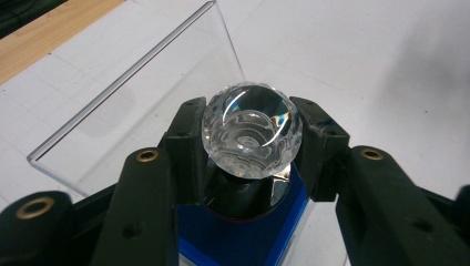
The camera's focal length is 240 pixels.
Operator: Give me the width of the faceted crystal knob at pixel 252,123, please. Use cm. A rough figure will do. Answer in JSON.
Robot: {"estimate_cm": 3}
Operator: How far does the faceted crystal knob at pixel 252,123 lie from the point of view of this shot, in cm? A rough figure will do. Answer in JSON.
Robot: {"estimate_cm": 8}
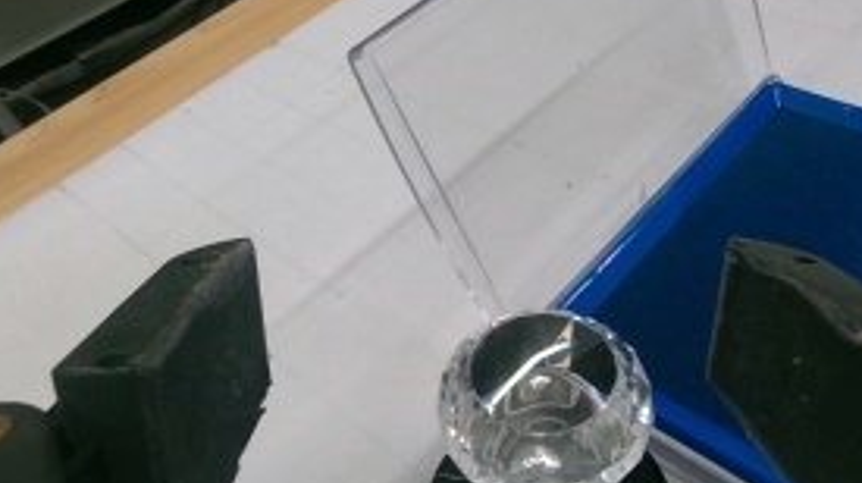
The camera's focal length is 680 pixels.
Operator: How far does the faceted crystal knob at pixel 543,384 lie from the point of view of this shot, in cm? A rough figure will do. Answer in JSON.
Robot: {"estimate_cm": 11}
